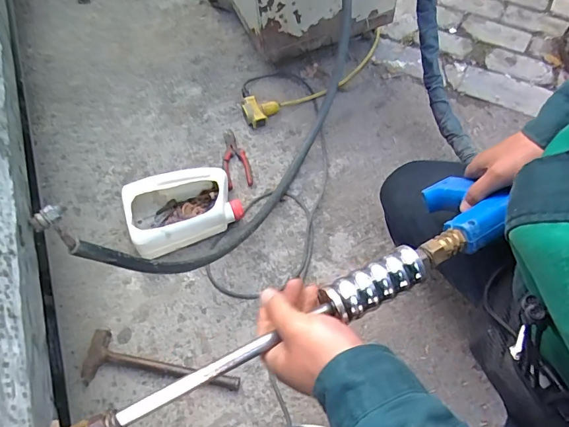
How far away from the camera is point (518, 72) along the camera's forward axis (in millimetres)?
1144

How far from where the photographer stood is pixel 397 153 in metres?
1.04

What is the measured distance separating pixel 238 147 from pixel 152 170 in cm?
21.6

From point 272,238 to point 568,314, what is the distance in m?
0.72

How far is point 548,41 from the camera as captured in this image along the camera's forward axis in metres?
1.19

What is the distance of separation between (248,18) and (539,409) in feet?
3.28

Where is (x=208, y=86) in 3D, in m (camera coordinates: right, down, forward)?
(-0.206, -0.345, 1.156)

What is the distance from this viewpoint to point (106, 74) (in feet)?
3.87

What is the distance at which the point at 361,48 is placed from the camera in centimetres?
121.1

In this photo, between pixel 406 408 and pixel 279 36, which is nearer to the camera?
pixel 406 408

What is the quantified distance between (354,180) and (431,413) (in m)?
0.75

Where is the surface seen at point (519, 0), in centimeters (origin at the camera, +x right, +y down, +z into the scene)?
(70.9, -64.1, 127.5)

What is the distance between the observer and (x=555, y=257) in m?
0.23

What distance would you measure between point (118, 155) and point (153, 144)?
0.09 metres

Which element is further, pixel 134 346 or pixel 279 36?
pixel 279 36

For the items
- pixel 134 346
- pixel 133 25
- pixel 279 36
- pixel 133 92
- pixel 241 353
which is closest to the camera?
pixel 241 353

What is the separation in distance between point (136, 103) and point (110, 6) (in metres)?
0.45

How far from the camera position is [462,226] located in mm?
437

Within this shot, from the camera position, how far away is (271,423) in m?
0.73

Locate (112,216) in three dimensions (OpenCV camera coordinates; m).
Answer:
(-0.390, 0.007, 0.959)

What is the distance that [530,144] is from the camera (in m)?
0.45

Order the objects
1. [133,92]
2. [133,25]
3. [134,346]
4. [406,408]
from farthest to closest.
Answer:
[133,25] > [133,92] > [134,346] > [406,408]
